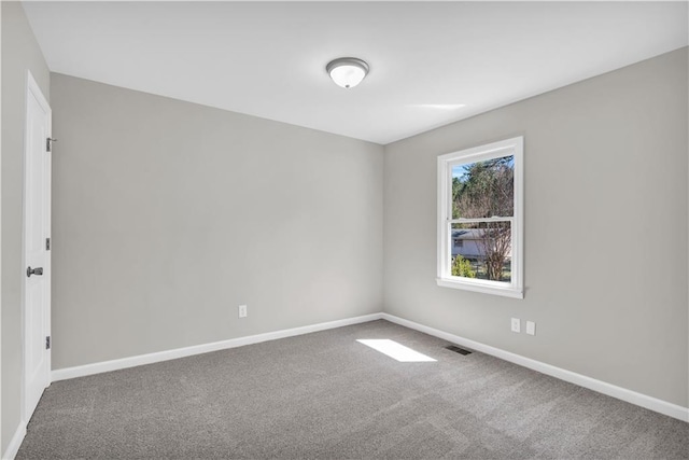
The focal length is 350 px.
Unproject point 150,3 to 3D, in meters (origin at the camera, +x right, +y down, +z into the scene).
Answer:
(-1.10, -1.28, 1.98)

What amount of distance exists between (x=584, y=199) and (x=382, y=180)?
8.44ft

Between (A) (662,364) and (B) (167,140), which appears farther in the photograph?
(B) (167,140)

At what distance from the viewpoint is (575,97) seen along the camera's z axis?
290 cm

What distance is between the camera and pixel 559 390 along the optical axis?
272 centimetres

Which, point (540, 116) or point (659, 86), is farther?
point (540, 116)

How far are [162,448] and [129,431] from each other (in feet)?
1.06

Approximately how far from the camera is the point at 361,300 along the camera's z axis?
4.75 m

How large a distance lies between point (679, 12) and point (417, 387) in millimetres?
2935

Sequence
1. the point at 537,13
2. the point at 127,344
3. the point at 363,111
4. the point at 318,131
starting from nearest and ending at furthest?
the point at 537,13
the point at 127,344
the point at 363,111
the point at 318,131

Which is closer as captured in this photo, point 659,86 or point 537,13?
point 537,13

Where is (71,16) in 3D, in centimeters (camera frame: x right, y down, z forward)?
(-166, -129, 212)

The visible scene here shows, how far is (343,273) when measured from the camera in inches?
180

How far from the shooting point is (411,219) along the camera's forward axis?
448cm

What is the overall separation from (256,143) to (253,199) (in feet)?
2.03

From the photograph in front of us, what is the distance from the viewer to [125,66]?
2.71 m

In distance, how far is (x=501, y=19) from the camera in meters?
2.11

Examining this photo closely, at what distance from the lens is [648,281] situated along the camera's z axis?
2.50 m

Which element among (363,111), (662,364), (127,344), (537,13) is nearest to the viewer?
(537,13)

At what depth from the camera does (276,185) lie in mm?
3992

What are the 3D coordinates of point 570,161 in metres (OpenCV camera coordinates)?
(1.89, -0.58, 2.93)

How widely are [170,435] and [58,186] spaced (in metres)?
2.15

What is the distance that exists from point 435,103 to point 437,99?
0.35ft
